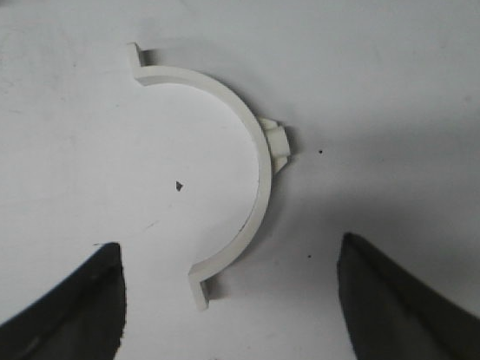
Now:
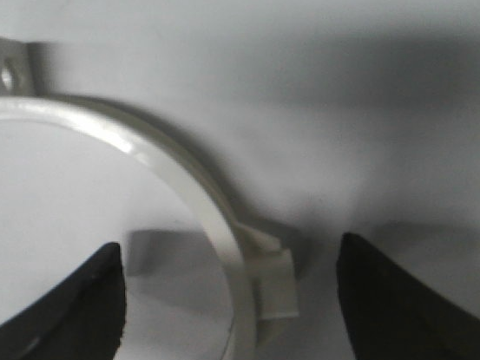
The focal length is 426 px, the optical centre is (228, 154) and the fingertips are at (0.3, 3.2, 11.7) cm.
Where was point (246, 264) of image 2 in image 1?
[262, 135]
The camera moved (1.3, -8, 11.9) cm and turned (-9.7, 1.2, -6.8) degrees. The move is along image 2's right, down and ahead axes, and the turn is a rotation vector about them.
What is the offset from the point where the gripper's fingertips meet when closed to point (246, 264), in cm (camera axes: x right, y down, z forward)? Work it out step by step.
Match in image 1: (262, 135)
Lens distortion: small
With the camera's turn undone = (262, 135) rotated by (9.7, -1.2, 6.8) degrees = (260, 65)
Parallax in y = 65 − 264 = -199 px
Pixels from centre = 65 − 154 = -89 px
Depth = (focal length × move down − pixels from centre × move ahead) / parallax = (426 × (-8) − (-89) × 11.9) / (-199) = (-3408 − (-1059.1)) / (-199) = -2348.9 / (-199) = 11.8 cm
Right of the camera = (x − centre x) × depth / focal length = (246 − 228) × 11.8 / 426 = 0.5 cm
Down from the camera = (y − centre y) × depth / focal length = (264 − 154) × 11.8 / 426 = 3.0 cm
From the fingertips = (right, down, depth) − fingertips = (0.5, 3.0, 11.8) − (0.3, 3.2, 11.7) = (0.2, -0.2, 0.1) cm
Between the fingers? yes
